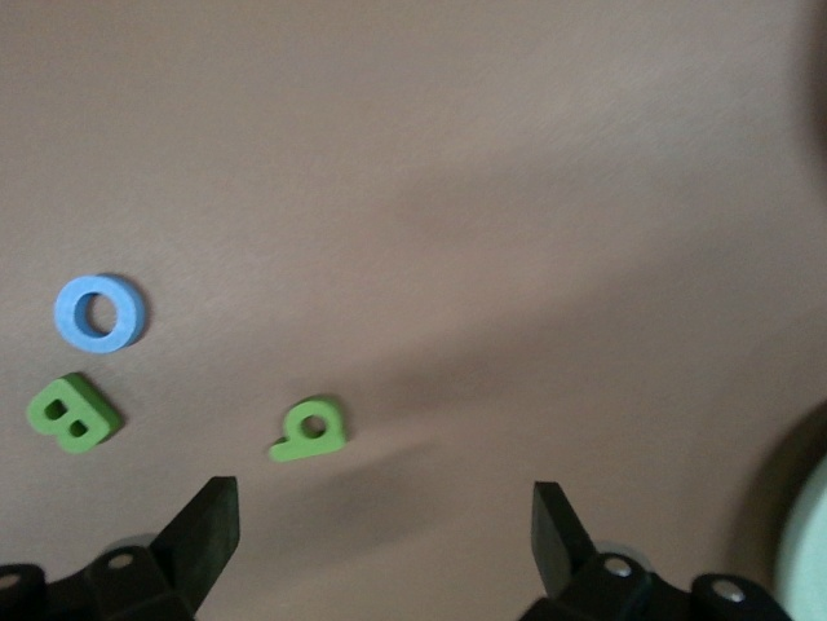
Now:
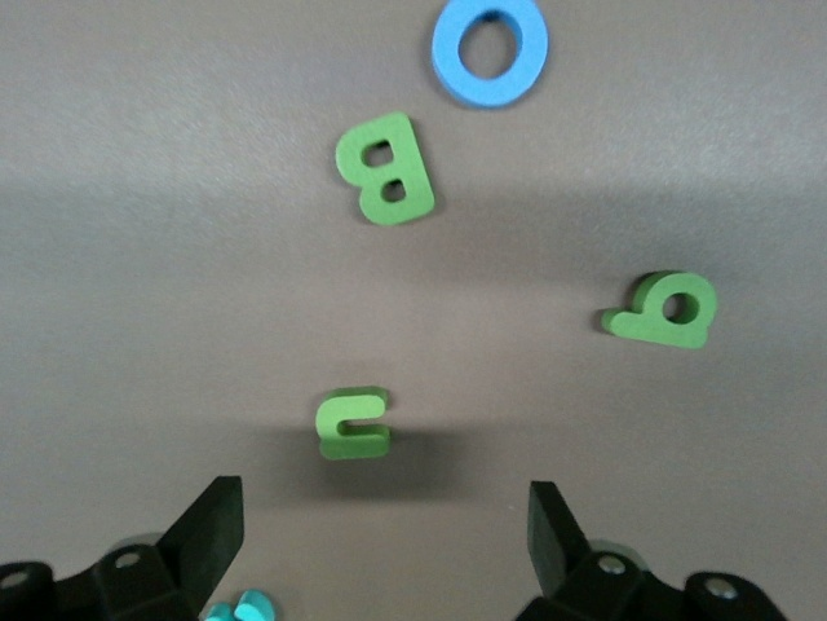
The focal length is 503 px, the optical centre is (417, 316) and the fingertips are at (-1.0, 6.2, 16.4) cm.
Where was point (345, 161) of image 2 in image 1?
[36, 421]
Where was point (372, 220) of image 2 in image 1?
[73, 452]
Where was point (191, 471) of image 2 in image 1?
out of view
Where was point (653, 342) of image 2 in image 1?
[309, 456]
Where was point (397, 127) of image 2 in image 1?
[60, 389]
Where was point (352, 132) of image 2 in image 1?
[33, 402]
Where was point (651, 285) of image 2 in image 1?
[286, 418]
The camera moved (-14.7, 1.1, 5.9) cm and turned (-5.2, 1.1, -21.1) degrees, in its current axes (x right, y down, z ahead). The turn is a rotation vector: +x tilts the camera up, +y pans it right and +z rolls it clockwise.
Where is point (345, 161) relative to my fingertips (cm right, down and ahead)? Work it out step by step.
Match in image 1: (36, 421)
Lens distortion: small
Without the rotation = (36, 421) rotated by (5.2, -1.1, 21.1) degrees = (17, 229)
Disparity in x = 17 - 345 = -328 px
Pixels from centre = 17 - 417 = -400 px
Depth = (focal length * move right - pixels from centre * move ahead) / disparity = (503 * (-14.7) - (-400) * 5.9) / (-328) = (-7394.1 - (-2360)) / (-328) = -5034.1 / (-328) = 15.3 cm
Right of the camera = (x - centre x) * depth / focal length = (345 - 417) * 15.3 / 503 = -2.2 cm
Down from the camera = (y - centre y) * depth / focal length = (161 - 316) * 15.3 / 503 = -4.7 cm
From the fingertips = (right, down, depth) - fingertips = (-2.2, -4.7, 15.3) - (-1.0, 6.2, 16.4) = (-1.2, -10.9, -1.1) cm
Is that point where the fingertips would close? no
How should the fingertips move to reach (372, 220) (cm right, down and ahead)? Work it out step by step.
Match in image 1: (73, 452)
Lens distortion: small
Without the rotation = (73, 452) rotated by (5.2, -1.1, 21.1) degrees = (44, 272)
Disparity in x = 44 - 372 = -328 px
Pixels from centre = 44 - 417 = -373 px
Depth = (focal length * move right - pixels from centre * move ahead) / disparity = (503 * (-14.7) - (-373) * 5.9) / (-328) = (-7394.1 - (-2200.7)) / (-328) = -5193.4 / (-328) = 15.8 cm
Right of the camera = (x - centre x) * depth / focal length = (372 - 417) * 15.8 / 503 = -1.4 cm
Down from the camera = (y - centre y) * depth / focal length = (220 - 316) * 15.8 / 503 = -3.0 cm
From the fingertips = (right, down, depth) - fingertips = (-1.4, -3.0, 15.8) - (-1.0, 6.2, 16.4) = (-0.4, -9.2, -0.6) cm
Is that point where the fingertips would close? no
